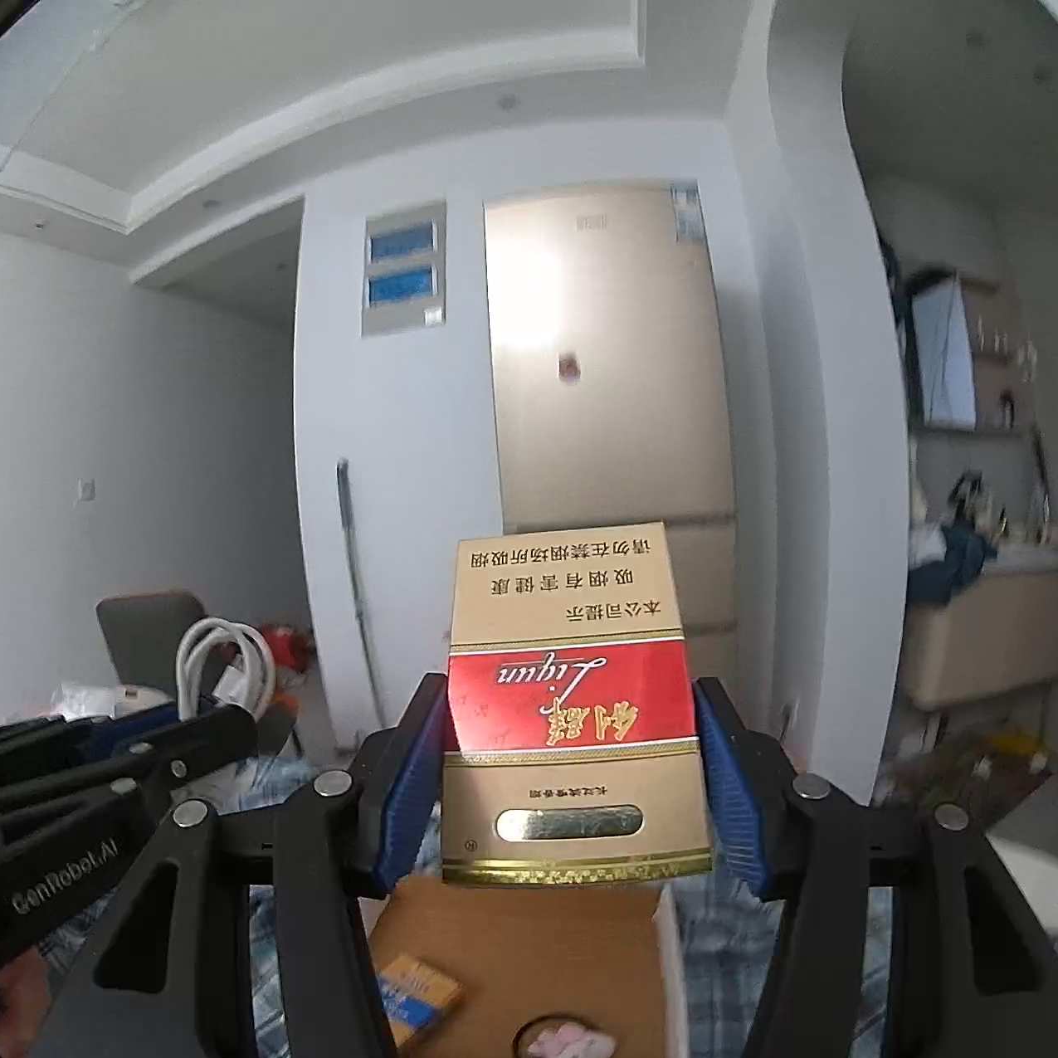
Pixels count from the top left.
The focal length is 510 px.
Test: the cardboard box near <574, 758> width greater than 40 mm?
Yes
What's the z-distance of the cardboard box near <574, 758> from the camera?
98 mm
